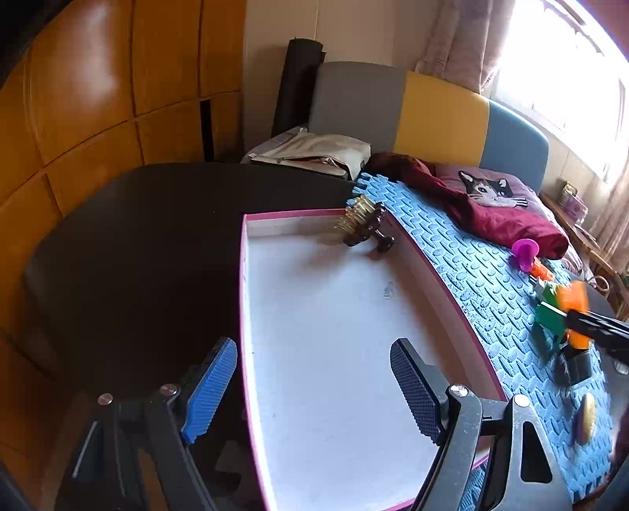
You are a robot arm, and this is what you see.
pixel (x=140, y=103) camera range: 52 cm.
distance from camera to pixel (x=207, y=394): 8 cm.
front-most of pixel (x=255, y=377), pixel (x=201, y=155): Pixel (x=255, y=377).
